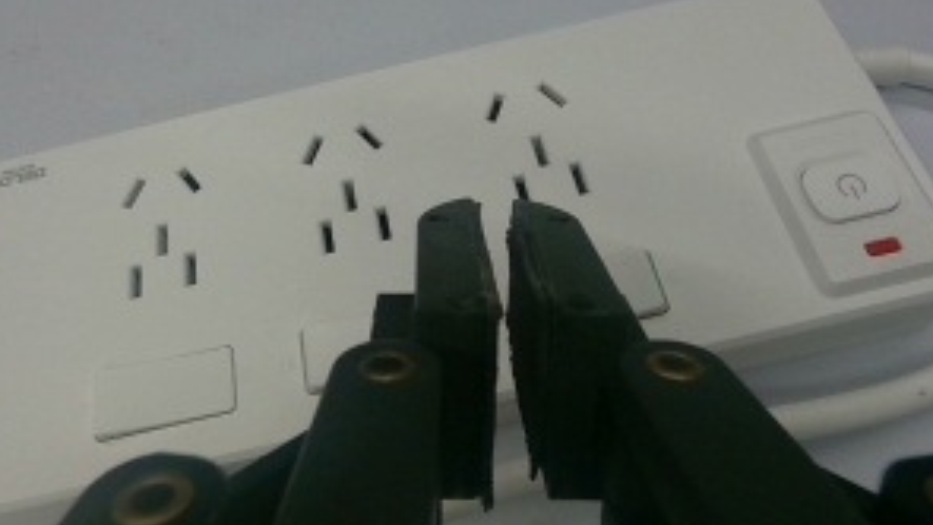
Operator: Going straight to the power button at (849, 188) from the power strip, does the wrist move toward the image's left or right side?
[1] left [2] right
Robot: 2
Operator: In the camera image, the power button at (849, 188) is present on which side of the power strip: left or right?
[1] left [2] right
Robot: 2
